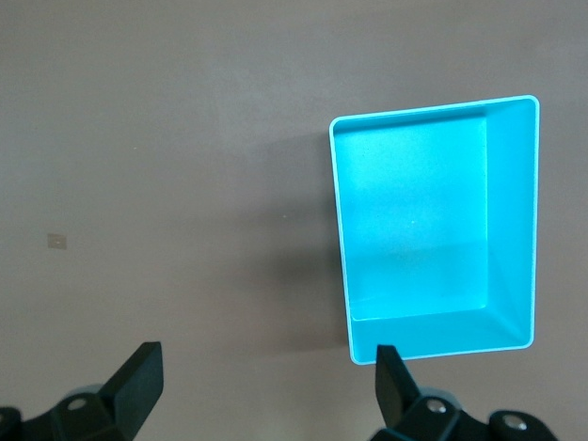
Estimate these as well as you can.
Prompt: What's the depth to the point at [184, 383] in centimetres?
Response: 60.6 cm

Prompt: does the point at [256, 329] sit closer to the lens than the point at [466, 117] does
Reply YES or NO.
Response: NO

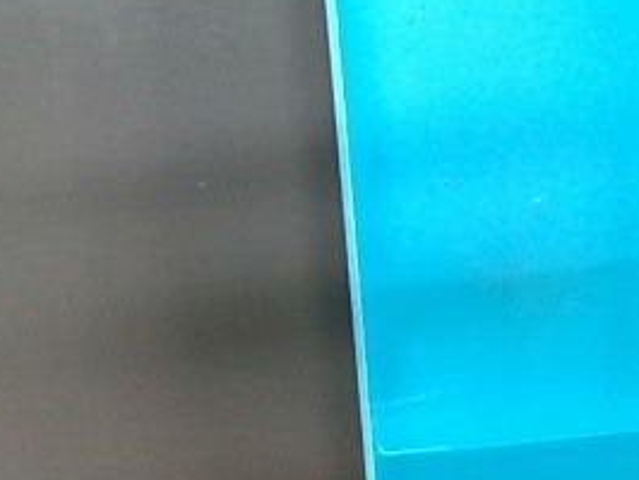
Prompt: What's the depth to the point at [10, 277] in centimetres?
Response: 53.1 cm

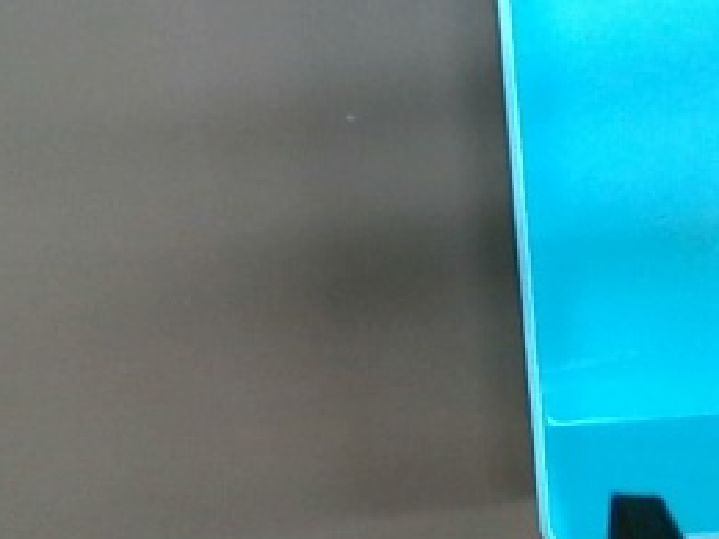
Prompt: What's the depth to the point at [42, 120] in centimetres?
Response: 54.5 cm

